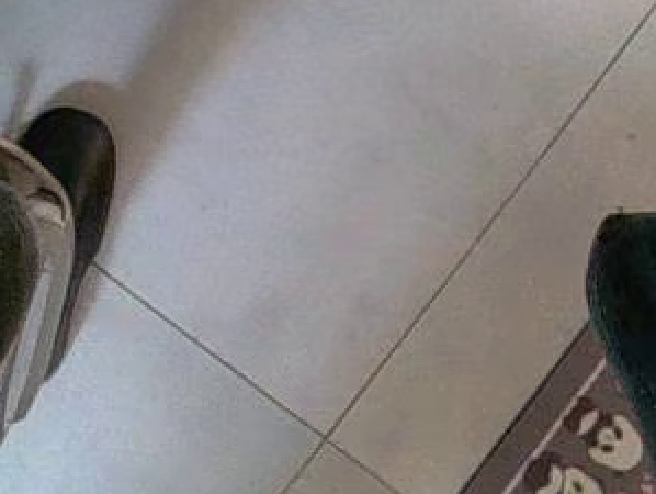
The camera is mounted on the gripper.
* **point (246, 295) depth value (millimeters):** 646
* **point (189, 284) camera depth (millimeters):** 637
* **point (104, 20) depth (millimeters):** 591
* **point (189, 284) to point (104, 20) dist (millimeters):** 196
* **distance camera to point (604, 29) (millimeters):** 664
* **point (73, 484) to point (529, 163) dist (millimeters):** 407
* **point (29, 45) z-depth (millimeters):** 584
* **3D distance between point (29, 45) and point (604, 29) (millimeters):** 417
